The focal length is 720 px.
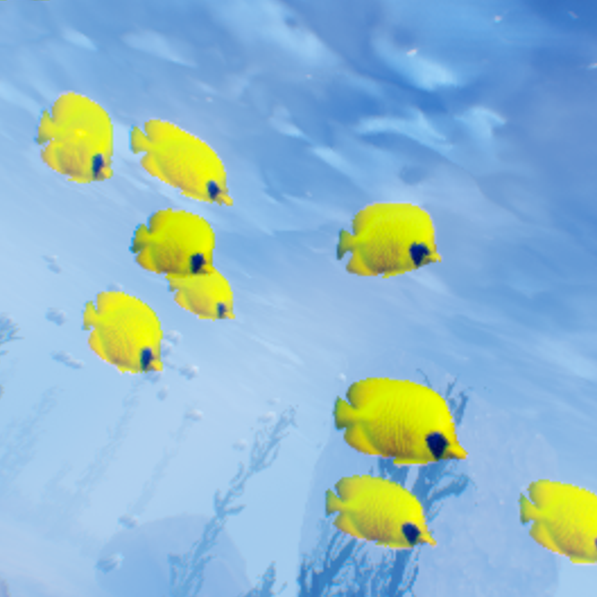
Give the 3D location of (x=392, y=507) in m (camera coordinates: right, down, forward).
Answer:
(0.62, 1.33, 4.58)

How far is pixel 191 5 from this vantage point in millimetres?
15485

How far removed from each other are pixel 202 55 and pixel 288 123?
2443mm

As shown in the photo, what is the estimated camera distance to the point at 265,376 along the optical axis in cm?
4755

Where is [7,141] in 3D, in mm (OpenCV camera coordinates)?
(-11274, -6317, 30657)

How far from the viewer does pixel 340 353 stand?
110 feet

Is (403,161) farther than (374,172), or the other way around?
(374,172)

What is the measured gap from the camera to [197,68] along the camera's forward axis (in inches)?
694

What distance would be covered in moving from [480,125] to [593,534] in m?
10.7

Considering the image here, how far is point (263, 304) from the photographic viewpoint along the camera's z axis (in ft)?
107

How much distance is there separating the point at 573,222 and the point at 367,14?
6.14 m

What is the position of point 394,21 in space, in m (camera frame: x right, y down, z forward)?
(1.75, -4.88, 12.53)

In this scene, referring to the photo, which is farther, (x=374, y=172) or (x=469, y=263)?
(x=469, y=263)

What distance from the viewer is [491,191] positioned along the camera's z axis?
1546 centimetres

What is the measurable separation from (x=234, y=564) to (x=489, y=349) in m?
12.0

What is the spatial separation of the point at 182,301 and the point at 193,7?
485 inches

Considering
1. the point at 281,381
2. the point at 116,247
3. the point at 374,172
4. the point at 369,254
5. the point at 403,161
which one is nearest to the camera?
the point at 369,254

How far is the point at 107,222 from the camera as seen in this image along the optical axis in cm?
3389

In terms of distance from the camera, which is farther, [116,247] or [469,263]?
[116,247]

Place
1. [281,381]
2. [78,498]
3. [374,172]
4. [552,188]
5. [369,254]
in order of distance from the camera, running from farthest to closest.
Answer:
[281,381] > [78,498] > [374,172] > [552,188] > [369,254]

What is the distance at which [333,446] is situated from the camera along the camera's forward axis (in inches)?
1272

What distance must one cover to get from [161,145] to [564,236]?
12864 millimetres

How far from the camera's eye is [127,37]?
18.1m
